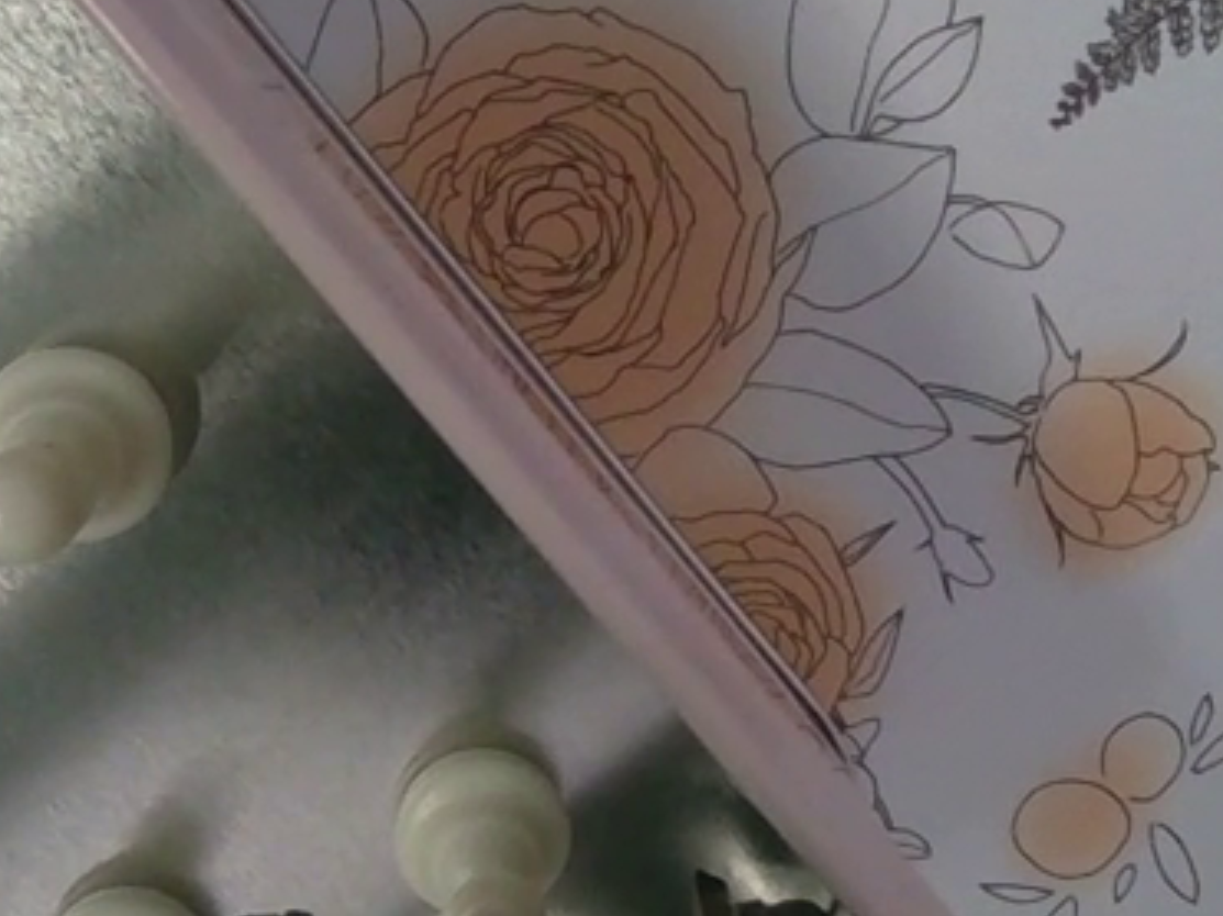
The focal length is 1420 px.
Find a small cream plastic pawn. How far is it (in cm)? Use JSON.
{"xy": [479, 805], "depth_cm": 12.6}
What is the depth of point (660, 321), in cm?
12.5
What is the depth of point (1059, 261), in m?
0.13
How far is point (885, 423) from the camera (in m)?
0.13
